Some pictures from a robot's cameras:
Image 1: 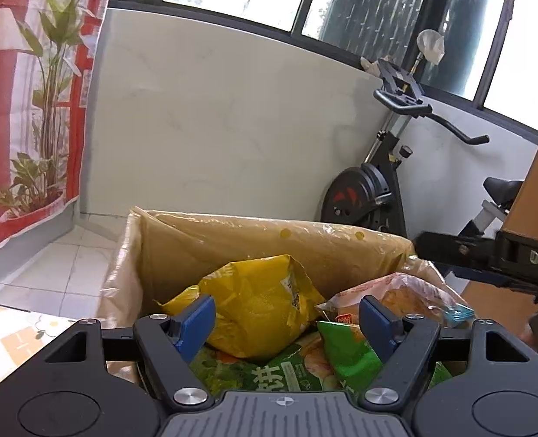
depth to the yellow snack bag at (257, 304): 0.24 metres
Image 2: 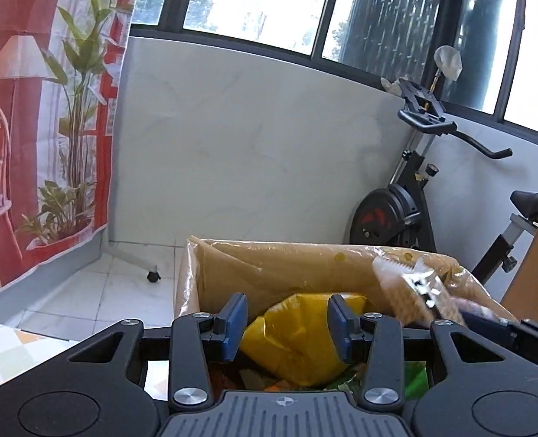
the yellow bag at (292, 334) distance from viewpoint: 0.24 metres
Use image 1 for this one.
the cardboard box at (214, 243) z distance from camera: 0.28 metres
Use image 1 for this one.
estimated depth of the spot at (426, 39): 1.41 metres
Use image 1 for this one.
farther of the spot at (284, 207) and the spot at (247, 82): The spot at (284, 207)
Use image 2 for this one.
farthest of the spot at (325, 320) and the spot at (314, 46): The spot at (314, 46)
